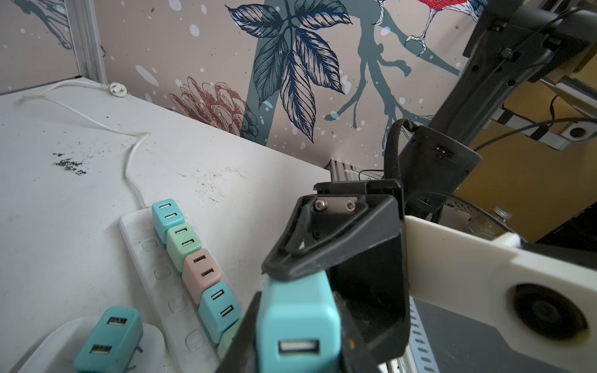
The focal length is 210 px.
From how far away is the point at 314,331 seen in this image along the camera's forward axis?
6.3cm

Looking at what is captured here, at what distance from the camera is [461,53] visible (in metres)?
0.506

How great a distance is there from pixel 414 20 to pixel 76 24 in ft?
2.643

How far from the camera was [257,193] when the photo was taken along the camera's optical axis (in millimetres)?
453

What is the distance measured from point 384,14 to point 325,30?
131 mm

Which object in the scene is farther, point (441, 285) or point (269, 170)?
point (269, 170)

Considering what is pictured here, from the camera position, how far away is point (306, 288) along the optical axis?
0.239ft

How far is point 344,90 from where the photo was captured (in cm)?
56.5

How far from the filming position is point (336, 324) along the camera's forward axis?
6.4 centimetres

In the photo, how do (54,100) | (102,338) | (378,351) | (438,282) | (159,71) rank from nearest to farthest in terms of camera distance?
(378,351) < (438,282) < (102,338) < (54,100) < (159,71)

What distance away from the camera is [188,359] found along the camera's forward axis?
0.203 metres

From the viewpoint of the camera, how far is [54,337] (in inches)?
7.30

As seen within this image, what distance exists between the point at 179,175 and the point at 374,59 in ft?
1.682

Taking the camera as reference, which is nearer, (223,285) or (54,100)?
(223,285)

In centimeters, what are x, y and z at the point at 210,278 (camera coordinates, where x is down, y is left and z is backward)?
(9.4, 9.0, -21.8)

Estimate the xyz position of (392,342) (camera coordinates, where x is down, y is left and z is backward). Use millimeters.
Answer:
(81, -52, -113)

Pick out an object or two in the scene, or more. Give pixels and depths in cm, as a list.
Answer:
- teal charger (109, 339): 16.3 cm
- white power strip (142, 246): 26.4 cm
- plug (298, 319): 6.3 cm

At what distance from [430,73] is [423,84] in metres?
0.026
